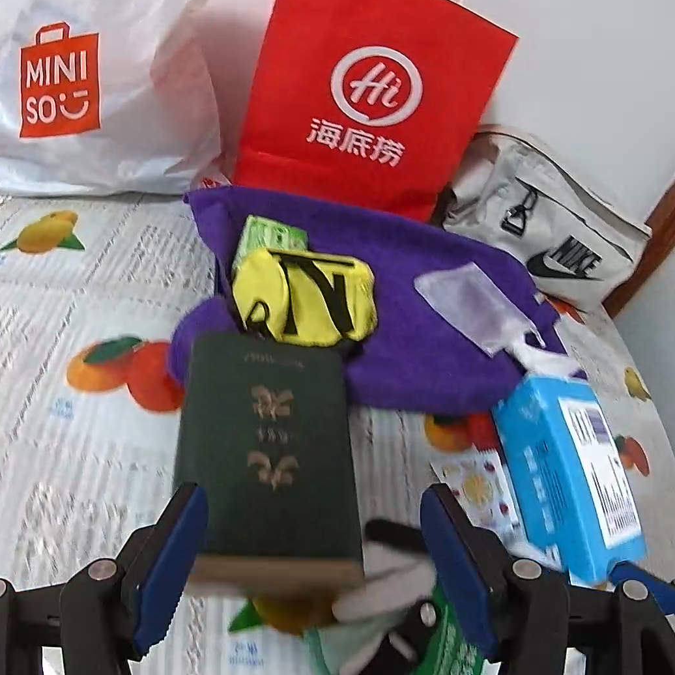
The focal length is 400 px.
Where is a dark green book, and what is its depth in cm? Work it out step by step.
Location: (269, 449)
Endpoints: (175, 470), (351, 455)
Apparent size = sqrt((351 - 175)**2 + (470 - 455)**2) = 177 px
True size ~ 7.6 cm
Depth = focal length * true size / apparent size = 400 * 7.6 / 177 = 17.2 cm
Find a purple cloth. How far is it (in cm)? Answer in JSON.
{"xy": [424, 299], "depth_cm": 36.4}
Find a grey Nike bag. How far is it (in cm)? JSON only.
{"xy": [543, 228], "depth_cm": 40.2}
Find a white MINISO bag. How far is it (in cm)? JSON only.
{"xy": [92, 78], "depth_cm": 20.3}
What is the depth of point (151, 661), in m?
0.146
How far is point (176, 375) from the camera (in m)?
0.229
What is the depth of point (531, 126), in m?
0.418
